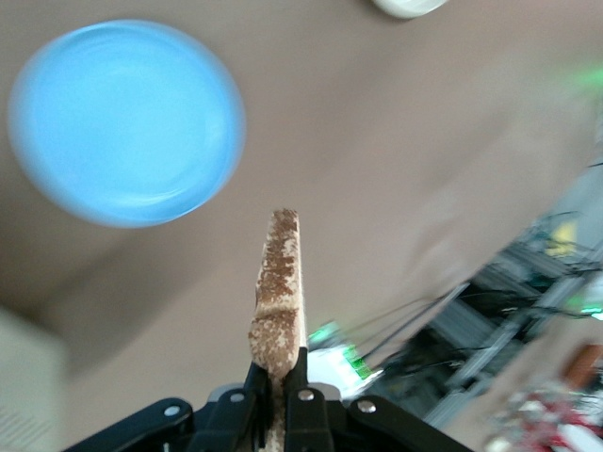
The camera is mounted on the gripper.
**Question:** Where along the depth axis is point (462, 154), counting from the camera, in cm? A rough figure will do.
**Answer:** 67

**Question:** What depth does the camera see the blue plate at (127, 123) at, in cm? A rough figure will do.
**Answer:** 37

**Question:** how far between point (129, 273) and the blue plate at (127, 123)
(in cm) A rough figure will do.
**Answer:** 18

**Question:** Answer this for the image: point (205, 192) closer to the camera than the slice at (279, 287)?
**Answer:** no

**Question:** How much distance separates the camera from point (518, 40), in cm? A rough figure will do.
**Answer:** 62

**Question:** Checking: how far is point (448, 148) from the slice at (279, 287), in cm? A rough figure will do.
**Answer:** 59

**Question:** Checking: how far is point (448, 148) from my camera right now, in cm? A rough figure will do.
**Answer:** 65

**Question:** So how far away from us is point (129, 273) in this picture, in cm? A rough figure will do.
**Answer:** 45

